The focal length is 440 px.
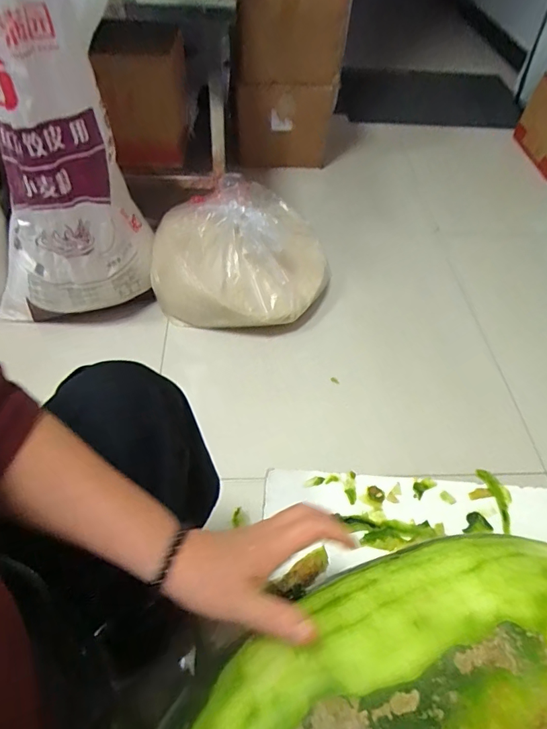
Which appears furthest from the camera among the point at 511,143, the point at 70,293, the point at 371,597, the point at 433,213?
the point at 511,143

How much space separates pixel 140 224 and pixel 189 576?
0.90 m

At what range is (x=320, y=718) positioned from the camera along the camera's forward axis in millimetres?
293

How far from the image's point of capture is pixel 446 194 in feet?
4.78

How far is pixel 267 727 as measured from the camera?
290mm

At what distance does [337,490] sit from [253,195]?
79.0 cm

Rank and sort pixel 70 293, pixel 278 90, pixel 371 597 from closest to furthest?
pixel 371 597 → pixel 70 293 → pixel 278 90

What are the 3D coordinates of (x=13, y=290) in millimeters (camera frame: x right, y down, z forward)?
(-598, -170, 1009)

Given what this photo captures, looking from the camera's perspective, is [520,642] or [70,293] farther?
[70,293]

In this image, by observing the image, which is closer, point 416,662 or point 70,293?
point 416,662

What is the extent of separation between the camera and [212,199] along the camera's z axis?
106.7 cm

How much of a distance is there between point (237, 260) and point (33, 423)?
73.2 centimetres

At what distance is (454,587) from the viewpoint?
350mm

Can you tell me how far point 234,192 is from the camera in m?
1.06

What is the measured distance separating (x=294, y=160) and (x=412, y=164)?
400mm

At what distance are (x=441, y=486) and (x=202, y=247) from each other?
2.376 feet

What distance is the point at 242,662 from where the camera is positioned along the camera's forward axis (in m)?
0.33

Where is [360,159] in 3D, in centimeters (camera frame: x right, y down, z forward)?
(29.7, -70.1, 150.2)

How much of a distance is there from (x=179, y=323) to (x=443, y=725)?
0.92 meters

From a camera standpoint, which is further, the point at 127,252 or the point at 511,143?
the point at 511,143

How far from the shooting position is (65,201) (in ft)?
2.73

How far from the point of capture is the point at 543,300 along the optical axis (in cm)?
132.2

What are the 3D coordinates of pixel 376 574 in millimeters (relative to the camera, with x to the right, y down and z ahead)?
(87, 178, 372)
